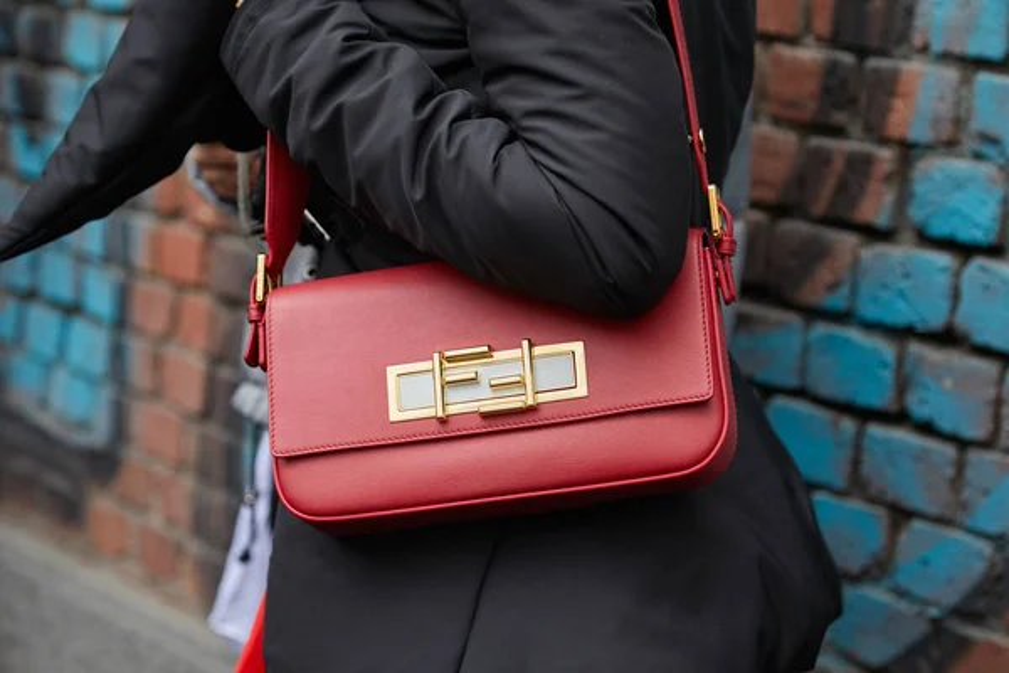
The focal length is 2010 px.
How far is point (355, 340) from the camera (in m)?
1.214
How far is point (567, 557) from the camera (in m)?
1.215
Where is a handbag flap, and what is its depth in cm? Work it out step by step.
Location: (443, 340)
Edges: (271, 370), (718, 344)
Span in the image = √((718 - 271)² + (370 - 344)²) = 448 px
Physical span ≈ 26.7 cm
Depth = focal length · physical span / span in the image = 2010 · 26.7 / 448 = 119.8 cm
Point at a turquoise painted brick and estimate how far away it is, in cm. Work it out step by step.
Location: (939, 564)
Edges: (893, 564), (991, 564)
Span in the image = 991 - 893 = 98 px
Physical span ≈ 7.6 cm
Depth = focal length · physical span / span in the image = 2010 · 7.6 / 98 = 155.9 cm
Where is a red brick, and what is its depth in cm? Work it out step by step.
Location: (845, 182)
Edges: (797, 172), (893, 192)
Span in the image = √((893 - 797)² + (192 - 172)²) = 98 px
Physical span ≈ 7.7 cm
Depth = focal length · physical span / span in the image = 2010 · 7.7 / 98 = 157.9 cm
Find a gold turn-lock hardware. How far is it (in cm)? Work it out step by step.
Location: (486, 381)
Edges: (389, 394), (584, 369)
Span in the image = √((584 - 389)² + (394 - 369)²) = 197 px
Physical span ≈ 11.6 cm
Depth = focal length · physical span / span in the image = 2010 · 11.6 / 197 = 118.4 cm
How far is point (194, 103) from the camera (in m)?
1.319
